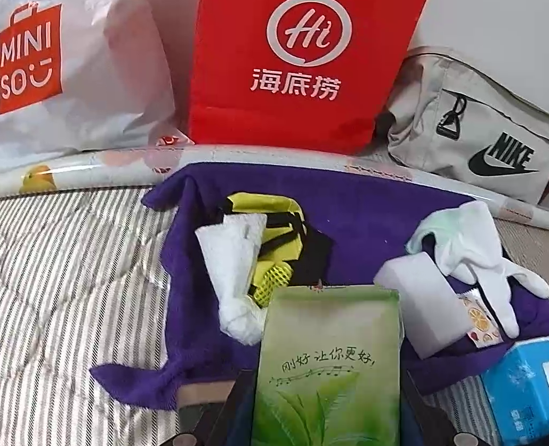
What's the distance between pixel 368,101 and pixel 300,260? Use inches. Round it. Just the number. 9
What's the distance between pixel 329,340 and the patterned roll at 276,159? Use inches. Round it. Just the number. 9
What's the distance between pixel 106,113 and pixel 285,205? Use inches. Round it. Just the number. 8
